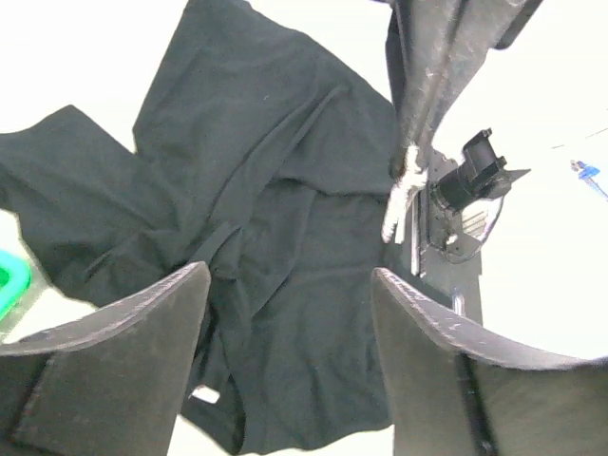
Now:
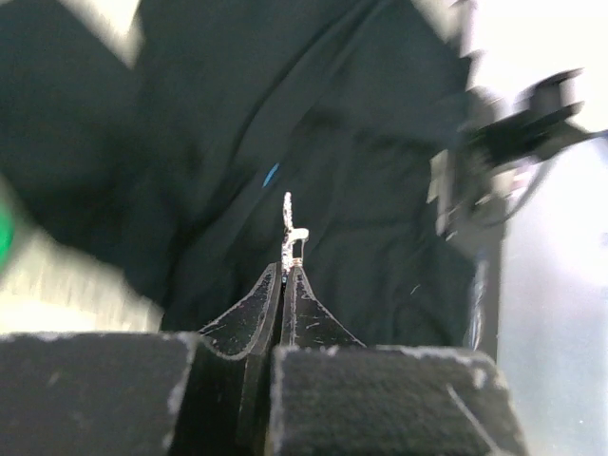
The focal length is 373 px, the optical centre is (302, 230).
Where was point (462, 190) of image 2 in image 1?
[429, 233]
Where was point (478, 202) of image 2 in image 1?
[447, 242]
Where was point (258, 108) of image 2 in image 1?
[229, 180]
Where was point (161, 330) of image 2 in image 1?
hidden
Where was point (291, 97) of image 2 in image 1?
[255, 169]
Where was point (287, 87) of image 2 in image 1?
[252, 162]
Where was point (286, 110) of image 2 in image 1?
[252, 179]
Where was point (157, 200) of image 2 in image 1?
[143, 254]
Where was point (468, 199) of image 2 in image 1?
[436, 240]
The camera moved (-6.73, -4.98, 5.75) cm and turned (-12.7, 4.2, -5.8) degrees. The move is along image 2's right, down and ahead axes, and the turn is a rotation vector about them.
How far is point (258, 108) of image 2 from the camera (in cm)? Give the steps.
In image 1: (229, 180)
Lens distortion: small
With the camera's turn undone = (229, 180) rotated by (12.7, -4.2, 5.8) degrees = (205, 81)
Shift in x = 205 - 258 = -53 px
Pixels from centre = 205 - 302 = -97 px
Depth = (focal length * move right - pixels from centre * move ahead) / shift = (373 * (-6.73) - (-97) * 5.75) / (-53) = (-2510.29 - (-557.75)) / (-53) = -1952.54 / (-53) = 36.8 cm
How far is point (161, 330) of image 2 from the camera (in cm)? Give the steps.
In image 1: hidden, so can't triangulate
Depth: about 27.9 cm
